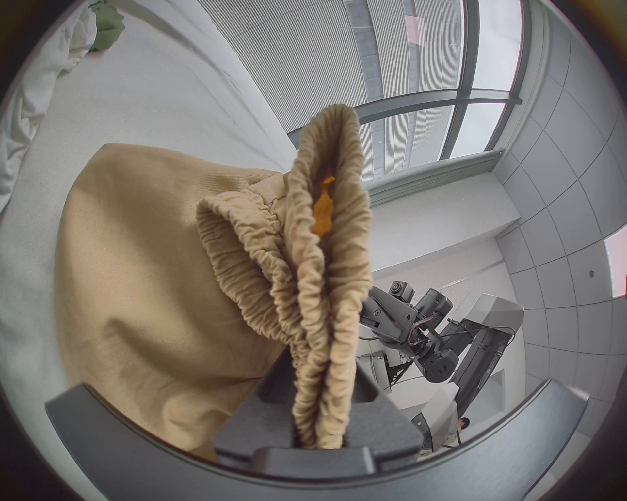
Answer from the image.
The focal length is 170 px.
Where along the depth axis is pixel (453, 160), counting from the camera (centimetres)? Around 140.8 centimetres.
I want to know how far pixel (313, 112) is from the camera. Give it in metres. Estimated at 1.030 metres.
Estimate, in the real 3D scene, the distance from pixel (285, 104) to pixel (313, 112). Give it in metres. Straight line: 0.211 metres.
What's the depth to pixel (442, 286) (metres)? 2.093 metres or so.
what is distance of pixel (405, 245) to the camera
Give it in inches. Close to 71.0 inches.
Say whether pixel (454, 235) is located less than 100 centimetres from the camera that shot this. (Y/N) N
